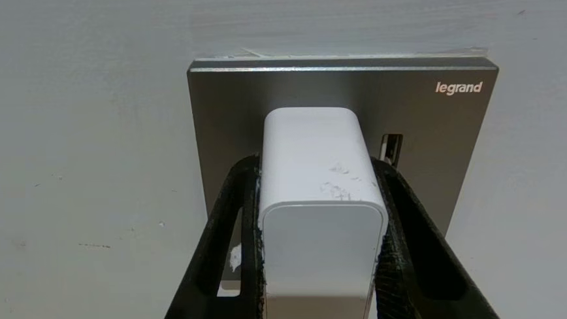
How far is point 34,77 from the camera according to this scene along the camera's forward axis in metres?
0.14

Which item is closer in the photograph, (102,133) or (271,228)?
(271,228)

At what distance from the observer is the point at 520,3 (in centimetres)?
13.2

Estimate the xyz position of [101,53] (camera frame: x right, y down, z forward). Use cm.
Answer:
(-5.9, -3.4, 13.8)

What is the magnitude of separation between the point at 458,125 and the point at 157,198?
0.11 meters

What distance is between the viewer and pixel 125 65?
0.14 metres

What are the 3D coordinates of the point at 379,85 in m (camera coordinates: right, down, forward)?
(0.030, -0.022, 0.132)

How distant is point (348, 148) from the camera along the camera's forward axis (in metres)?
0.11

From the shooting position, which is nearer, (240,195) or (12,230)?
(240,195)

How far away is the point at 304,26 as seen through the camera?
135 mm

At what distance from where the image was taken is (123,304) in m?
0.20

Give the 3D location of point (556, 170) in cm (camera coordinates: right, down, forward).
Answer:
(10.6, 0.4, 16.4)

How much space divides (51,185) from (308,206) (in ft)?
0.39

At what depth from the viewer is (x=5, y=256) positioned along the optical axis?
18.4cm

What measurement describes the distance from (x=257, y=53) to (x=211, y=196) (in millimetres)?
53

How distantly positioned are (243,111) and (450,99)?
6.5 cm

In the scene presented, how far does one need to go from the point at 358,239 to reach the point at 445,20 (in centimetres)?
7.8

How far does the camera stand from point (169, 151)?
15.6cm

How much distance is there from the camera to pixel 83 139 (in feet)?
0.50

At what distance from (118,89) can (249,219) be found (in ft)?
0.24

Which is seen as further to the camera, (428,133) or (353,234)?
(428,133)
